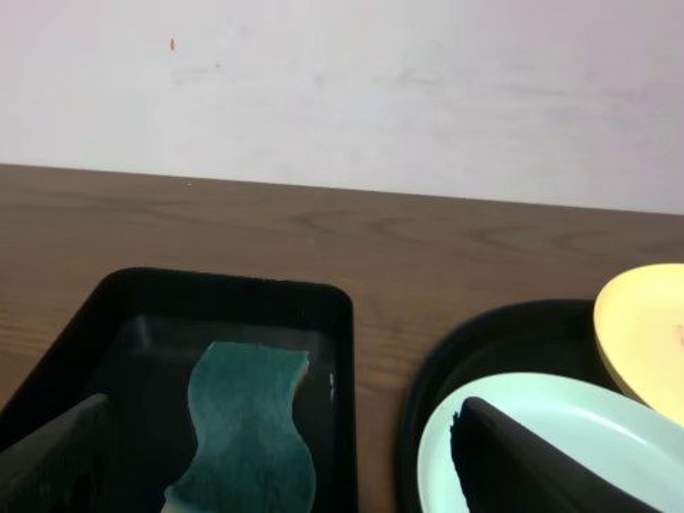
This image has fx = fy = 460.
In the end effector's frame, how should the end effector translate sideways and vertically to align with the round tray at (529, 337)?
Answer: 0.195 m right, 0.147 m down
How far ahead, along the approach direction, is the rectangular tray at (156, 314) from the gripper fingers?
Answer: 0.246 m
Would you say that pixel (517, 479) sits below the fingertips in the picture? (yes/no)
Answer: yes
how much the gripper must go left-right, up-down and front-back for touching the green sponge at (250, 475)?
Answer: 0.018 m left, 0.128 m down, 0.089 m forward
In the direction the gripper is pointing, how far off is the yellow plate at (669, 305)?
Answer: 0.236 m
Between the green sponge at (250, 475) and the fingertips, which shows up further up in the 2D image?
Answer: the fingertips
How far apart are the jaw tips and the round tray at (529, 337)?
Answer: 0.338 m
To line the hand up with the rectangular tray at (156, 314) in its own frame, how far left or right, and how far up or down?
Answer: 0.106 m left, 0.135 m down
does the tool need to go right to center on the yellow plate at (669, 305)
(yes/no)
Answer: yes
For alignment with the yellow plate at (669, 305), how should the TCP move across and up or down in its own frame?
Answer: 0.301 m right, 0.120 m down
